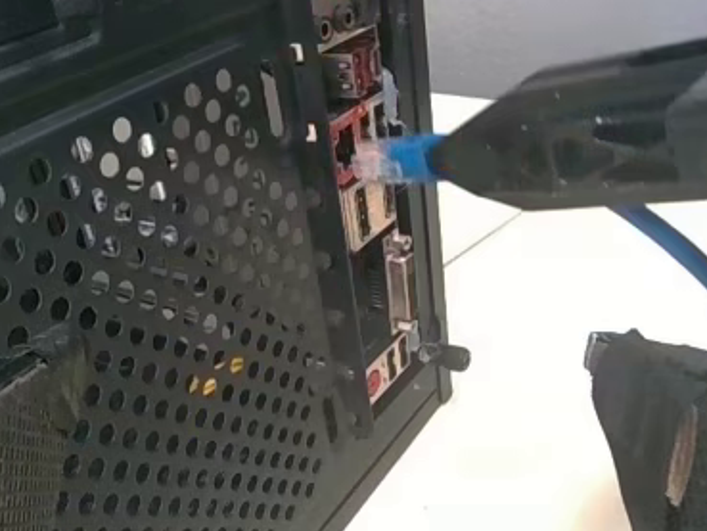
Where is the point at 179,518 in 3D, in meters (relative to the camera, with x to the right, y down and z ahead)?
(-0.043, 0.062, 0.180)

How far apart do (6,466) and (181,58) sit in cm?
10.7

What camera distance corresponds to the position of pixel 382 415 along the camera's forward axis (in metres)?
0.265

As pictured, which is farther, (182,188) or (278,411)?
(278,411)

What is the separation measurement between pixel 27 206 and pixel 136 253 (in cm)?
2.9

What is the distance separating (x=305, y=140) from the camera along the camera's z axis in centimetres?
19.7

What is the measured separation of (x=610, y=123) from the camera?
152 mm

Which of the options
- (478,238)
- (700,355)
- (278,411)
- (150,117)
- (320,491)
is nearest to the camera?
(700,355)

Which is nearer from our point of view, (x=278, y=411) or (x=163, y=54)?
(x=163, y=54)

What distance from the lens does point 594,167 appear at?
0.156 m

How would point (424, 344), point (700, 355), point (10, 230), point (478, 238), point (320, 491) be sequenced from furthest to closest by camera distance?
point (478, 238) > point (424, 344) > point (320, 491) > point (10, 230) > point (700, 355)

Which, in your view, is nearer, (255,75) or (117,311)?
(117,311)

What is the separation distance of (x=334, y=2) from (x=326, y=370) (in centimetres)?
10.4

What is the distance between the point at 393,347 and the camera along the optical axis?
0.262 metres

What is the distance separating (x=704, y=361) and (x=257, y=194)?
120 mm

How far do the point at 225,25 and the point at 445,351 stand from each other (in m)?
0.163

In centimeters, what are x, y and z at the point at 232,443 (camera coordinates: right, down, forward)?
(-3.1, 4.6, 19.3)

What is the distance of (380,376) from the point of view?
25.8 centimetres

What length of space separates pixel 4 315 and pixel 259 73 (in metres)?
0.083

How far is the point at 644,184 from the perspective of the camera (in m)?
0.151

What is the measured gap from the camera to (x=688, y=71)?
0.471 ft

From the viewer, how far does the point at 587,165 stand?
156 millimetres

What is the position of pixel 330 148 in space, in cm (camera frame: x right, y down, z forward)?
(-0.6, -3.1, 20.4)
